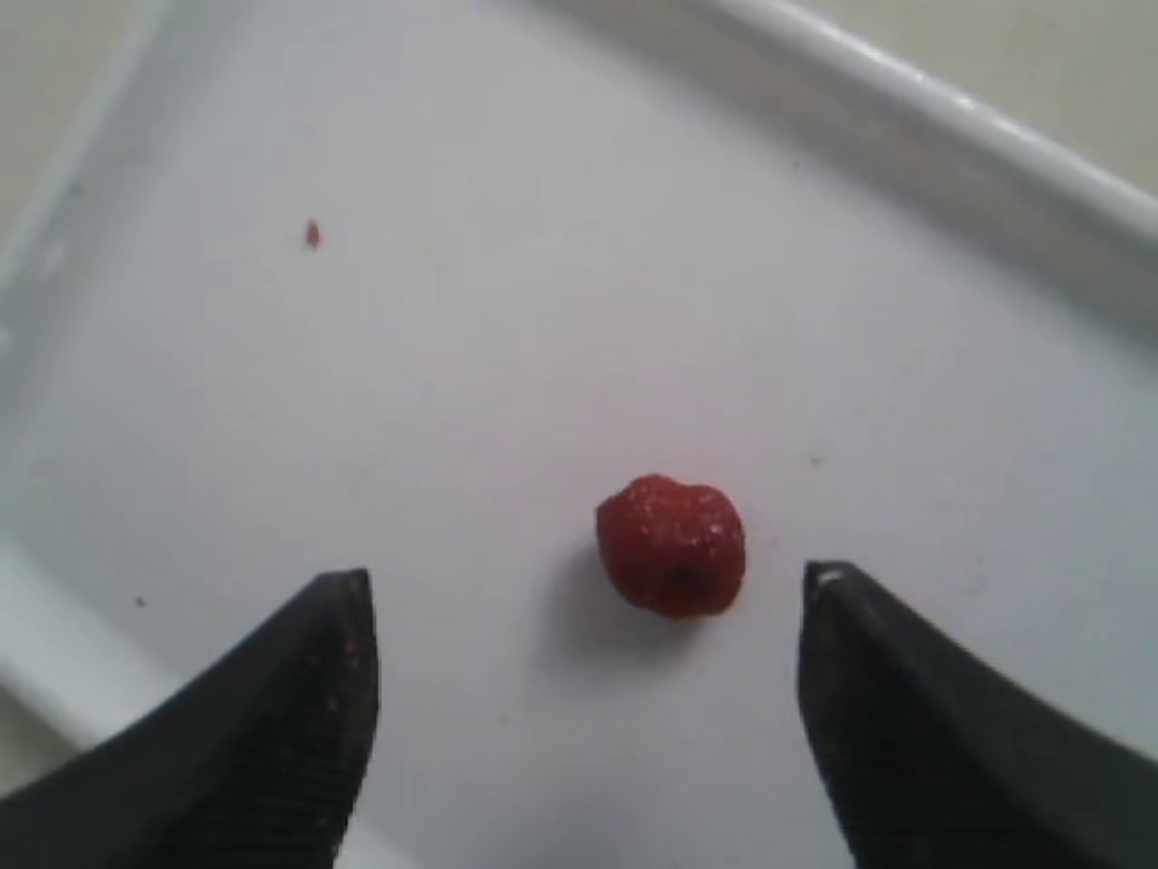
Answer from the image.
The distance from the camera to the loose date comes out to 14.5 cm.
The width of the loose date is 2.5 cm.
